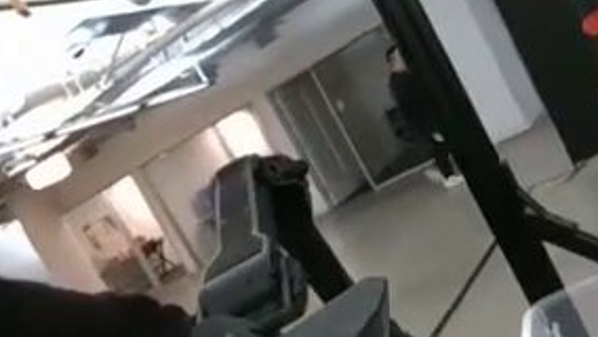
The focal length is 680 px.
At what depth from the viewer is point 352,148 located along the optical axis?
5.62 metres

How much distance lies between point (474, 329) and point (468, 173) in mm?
2798

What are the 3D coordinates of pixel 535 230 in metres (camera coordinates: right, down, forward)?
(0.250, 0.066, 0.687)

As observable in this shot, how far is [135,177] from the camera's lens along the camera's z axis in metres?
5.61

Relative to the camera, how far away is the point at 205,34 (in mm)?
5623

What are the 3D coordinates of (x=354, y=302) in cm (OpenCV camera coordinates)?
(0.8, 1.8, 9.3)

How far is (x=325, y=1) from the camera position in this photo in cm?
555.2

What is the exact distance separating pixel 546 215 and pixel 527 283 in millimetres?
80

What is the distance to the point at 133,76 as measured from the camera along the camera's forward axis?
5669 mm

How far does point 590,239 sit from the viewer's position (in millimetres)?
665

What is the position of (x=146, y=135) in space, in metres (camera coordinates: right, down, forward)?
(-1.155, -0.252, 5.683)

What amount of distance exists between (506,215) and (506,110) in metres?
4.95

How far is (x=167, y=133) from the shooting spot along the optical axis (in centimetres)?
567.2

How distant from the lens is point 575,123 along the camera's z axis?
4727 mm

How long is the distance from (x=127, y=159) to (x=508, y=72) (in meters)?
3.10

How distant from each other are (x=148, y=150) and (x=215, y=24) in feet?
3.70

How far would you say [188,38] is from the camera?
5.61 meters
